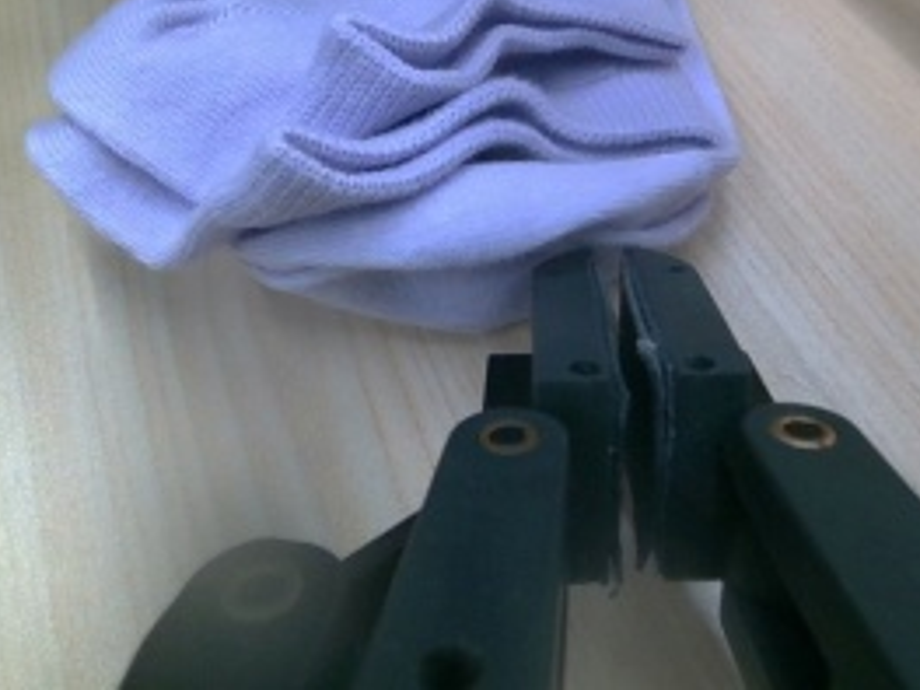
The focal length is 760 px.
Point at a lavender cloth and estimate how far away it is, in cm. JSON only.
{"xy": [400, 103], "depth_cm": 9.0}
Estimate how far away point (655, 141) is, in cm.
10.2
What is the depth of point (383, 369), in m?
0.116
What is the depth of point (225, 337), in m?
0.120
